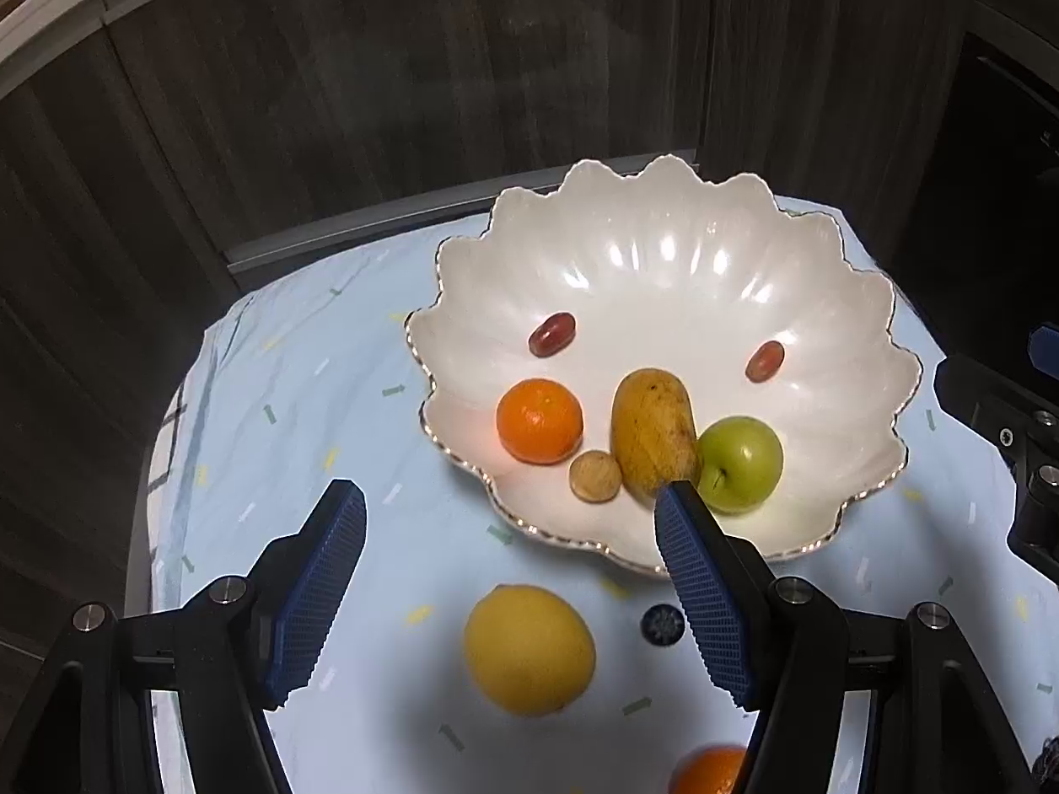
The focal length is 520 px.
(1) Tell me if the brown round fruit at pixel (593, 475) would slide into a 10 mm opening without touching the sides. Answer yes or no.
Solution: no
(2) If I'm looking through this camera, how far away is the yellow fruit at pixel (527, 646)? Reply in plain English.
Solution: The yellow fruit at pixel (527, 646) sits about 185 mm away.
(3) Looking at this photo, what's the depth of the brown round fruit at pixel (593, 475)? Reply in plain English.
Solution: Roughly 249 mm from the viewpoint.
